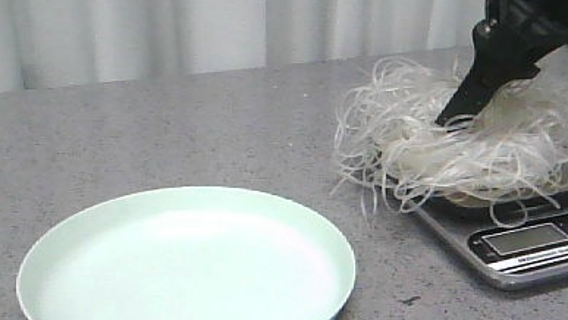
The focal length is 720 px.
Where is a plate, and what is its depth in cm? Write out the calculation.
Position in the image: (176, 285)
Edge pixels: (16, 286), (351, 286)
Span in pixels = 351 - 16 = 335 px
Physical span ≈ 17.6 cm
Depth = focal length · physical span / span in pixels = 720 · 17.6 / 335 = 37.8 cm
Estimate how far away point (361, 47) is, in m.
0.848
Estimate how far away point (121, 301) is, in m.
0.401
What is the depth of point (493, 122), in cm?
46.2
